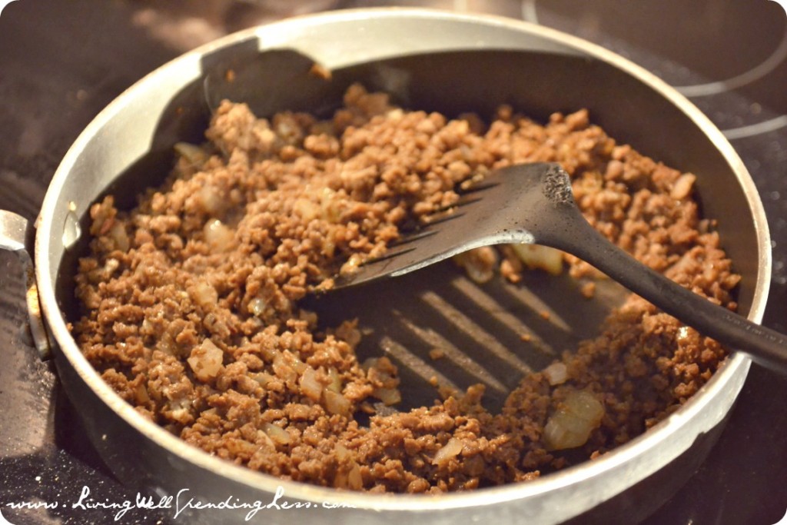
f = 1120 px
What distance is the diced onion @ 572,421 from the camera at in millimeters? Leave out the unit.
381
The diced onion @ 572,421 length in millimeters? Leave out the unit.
24
